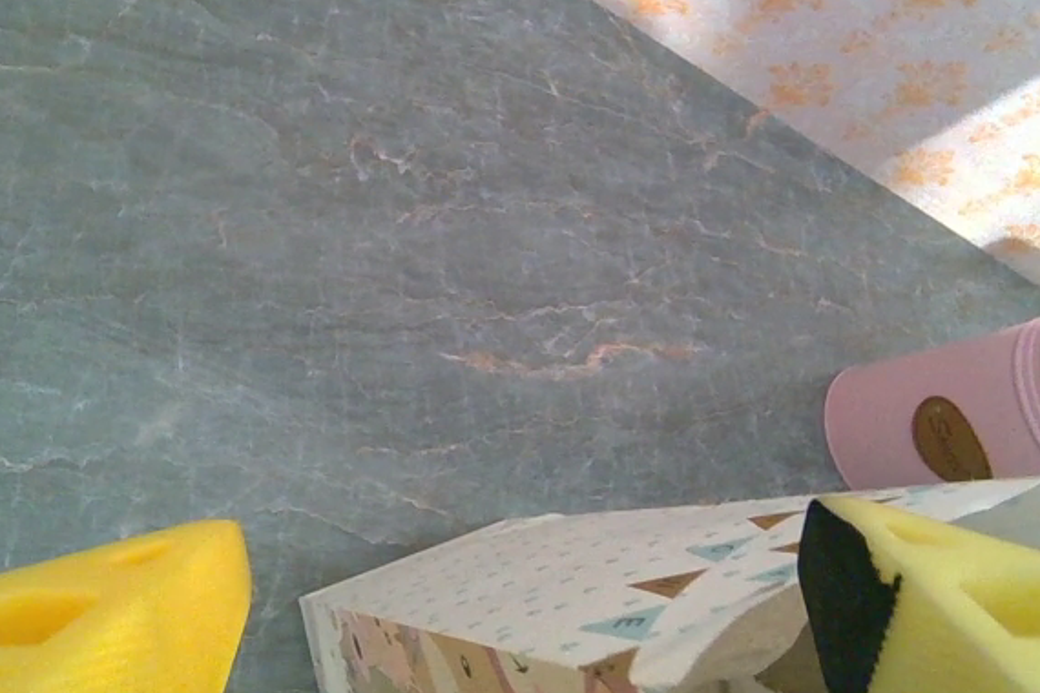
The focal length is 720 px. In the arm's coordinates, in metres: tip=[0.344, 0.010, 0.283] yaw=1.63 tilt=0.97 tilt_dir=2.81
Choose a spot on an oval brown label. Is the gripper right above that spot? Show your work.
Oval brown label: at (946, 440)
Where the gripper would land: (229, 569)
Gap right in the picture ≈ 0.383 m
Gap up in the picture ≈ 0.071 m
Picture right, in the arm's axes = (cos(yaw), sin(yaw)) = (cos(1.63), sin(1.63)) = (-0.059, 0.998)
Picture up, in the arm's axes = (-sin(yaw), cos(yaw)) = (-0.998, -0.059)
Move = gap right · picture right + gap up · picture up = 0.383 · (-0.059, 0.998) + 0.071 · (-0.998, -0.059) = (-0.093, 0.378) m
Goal = tip + move = (0.344, 0.010) + (-0.093, 0.378) = (0.251, 0.388) m
Length of the move = √((-0.093)² + 0.378²) = 0.389 m
Lined up (within 0.02 m)? 0.389 ≥ 0.02, so no
